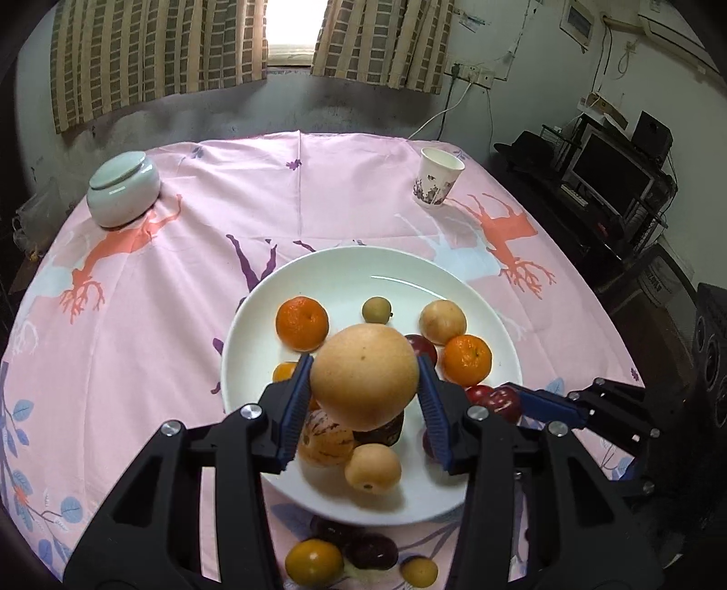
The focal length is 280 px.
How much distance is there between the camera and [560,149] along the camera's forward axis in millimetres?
1047

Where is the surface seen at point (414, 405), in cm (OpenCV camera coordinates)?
(4.3, 9.9, 21.9)

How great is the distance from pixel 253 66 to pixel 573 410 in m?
1.077

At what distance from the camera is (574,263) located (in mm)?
796

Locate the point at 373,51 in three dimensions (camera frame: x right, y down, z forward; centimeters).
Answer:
(3.2, -73.9, 63.7)

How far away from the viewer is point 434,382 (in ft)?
0.312

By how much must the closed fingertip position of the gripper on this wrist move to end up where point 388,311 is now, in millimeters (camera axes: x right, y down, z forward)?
(23, -14, 123)

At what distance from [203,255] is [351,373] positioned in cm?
27.7

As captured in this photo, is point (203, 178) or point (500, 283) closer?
point (500, 283)

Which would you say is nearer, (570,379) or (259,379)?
(259,379)

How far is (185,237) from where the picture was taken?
30.5cm

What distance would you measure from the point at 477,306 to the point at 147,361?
0.333 m

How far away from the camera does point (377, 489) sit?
0.149 metres

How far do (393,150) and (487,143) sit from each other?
2.905ft

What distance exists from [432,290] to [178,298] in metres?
0.267

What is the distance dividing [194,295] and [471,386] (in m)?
0.278

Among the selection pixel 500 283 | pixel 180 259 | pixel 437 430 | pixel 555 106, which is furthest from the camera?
pixel 555 106

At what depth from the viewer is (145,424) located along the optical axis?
0.528 ft

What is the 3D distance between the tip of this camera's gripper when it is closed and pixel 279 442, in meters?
0.066

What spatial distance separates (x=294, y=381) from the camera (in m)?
0.096

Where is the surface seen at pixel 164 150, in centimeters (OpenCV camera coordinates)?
(-44.0, -30.5, 44.4)

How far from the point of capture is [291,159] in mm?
453

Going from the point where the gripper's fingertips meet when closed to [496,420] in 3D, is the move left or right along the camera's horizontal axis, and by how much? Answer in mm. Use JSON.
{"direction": "right", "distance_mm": 40}

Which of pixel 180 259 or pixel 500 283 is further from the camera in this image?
pixel 500 283

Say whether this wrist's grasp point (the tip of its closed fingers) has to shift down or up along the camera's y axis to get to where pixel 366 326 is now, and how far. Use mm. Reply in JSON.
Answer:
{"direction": "up", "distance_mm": 20}

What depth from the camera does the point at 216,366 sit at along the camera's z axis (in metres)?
0.210

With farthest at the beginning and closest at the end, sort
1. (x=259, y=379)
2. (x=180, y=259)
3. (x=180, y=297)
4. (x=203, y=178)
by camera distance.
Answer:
(x=203, y=178)
(x=180, y=259)
(x=180, y=297)
(x=259, y=379)
